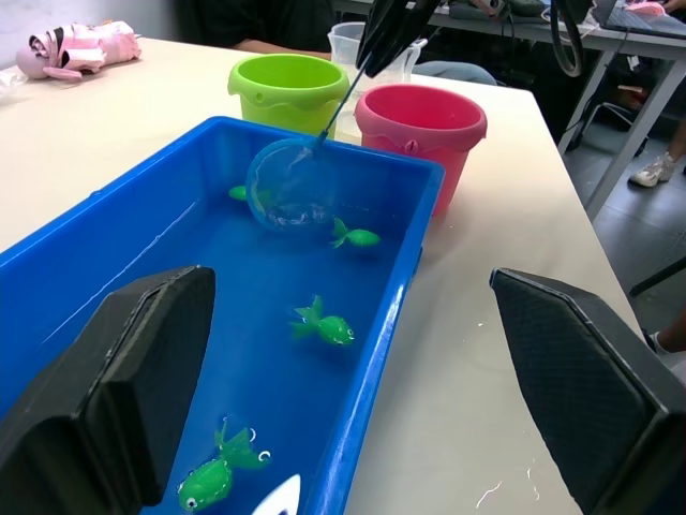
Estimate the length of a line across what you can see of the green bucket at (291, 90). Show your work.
True span ≈ 10.1 cm
Endpoints: (230, 77), (339, 101)
Span in the image = √((339 − 230)² + (101 − 77)²) = 112 px
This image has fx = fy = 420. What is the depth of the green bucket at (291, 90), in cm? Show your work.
Depth = focal length × true span / span in the image = 420 × 10.1 / 112 = 37.9 cm
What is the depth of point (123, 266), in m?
0.280
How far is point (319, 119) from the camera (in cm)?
37.8
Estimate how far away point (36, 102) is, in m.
0.546
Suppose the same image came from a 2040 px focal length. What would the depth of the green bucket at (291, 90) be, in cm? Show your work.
Depth = focal length × true span / span in the image = 2040 × 10.1 / 112 = 184.0 cm
